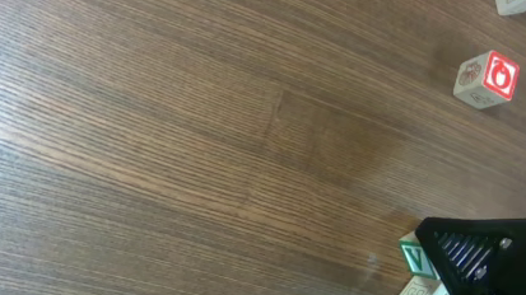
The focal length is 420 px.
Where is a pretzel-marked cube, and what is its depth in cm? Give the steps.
Position in the image: (489, 71)
Edge pixels: (478, 108), (495, 51)
Span in the image = sqrt((495 - 478)^2 + (108 - 51)^2) = 59 px
Physical span: about 4.4 cm
Depth = focal length * physical span / span in the image = 420 * 4.4 / 59 = 31.3 cm
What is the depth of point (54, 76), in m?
0.242
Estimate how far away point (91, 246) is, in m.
0.245
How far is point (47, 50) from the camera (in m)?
0.242
